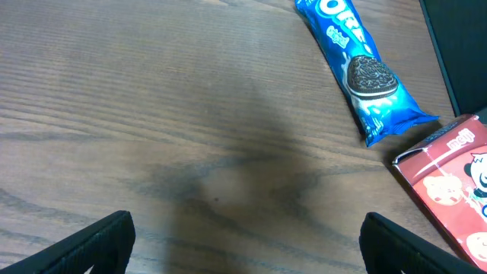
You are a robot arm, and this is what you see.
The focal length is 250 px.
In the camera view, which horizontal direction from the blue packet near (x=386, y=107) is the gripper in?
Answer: left
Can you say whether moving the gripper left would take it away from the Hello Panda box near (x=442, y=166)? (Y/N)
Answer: Y
